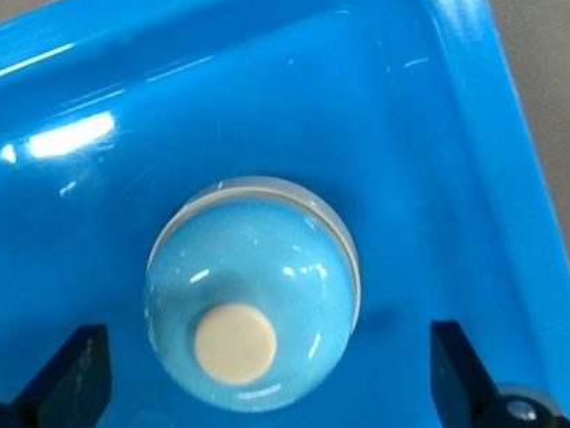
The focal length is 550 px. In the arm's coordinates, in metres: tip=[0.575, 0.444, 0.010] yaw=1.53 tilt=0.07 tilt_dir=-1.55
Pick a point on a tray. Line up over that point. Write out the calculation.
Tray: at (471, 33)
Where the gripper would land: (269, 332)
Gap right in the image ≈ 0.053 m
Gap up in the image ≈ 0.086 m
Image right, in the arm's axes = (cos(yaw), sin(yaw)) = (cos(1.53), sin(1.53)) = (0.041, 0.999)
Image up, in the arm's axes = (-sin(yaw), cos(yaw)) = (-0.999, 0.041)
Move = gap right · image right + gap up · image up = 0.053 · (0.041, 0.999) + 0.086 · (-0.999, 0.041) = (-0.084, 0.056) m
New position = tip + move = (0.575, 0.444) + (-0.084, 0.056) = (0.491, 0.500) m
Length of the move = √((-0.084)² + 0.056²) = 0.101 m
Already lined up (within 0.02 m)? 0.101 ≥ 0.02, so no
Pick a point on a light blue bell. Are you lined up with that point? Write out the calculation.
Light blue bell: at (254, 294)
Where the gripper would land: (269, 332)
Gap right in the image ≈ 0.001 m
Gap up in the image ≈ 0.025 m
Image right, in the arm's axes = (cos(yaw), sin(yaw)) = (cos(1.53), sin(1.53)) = (0.041, 0.999)
Image up, in the arm's axes = (-sin(yaw), cos(yaw)) = (-0.999, 0.041)
Move = gap right · image right + gap up · image up = 0.001 · (0.041, 0.999) + 0.025 · (-0.999, 0.041) = (-0.025, 0.002) m
New position = tip + move = (0.575, 0.444) + (-0.025, 0.002) = (0.550, 0.446) m
Length of the move = √((-0.025)² + 0.002²) = 0.025 m
Lined up (within 0.02 m)? 0.025 ≥ 0.02, so no
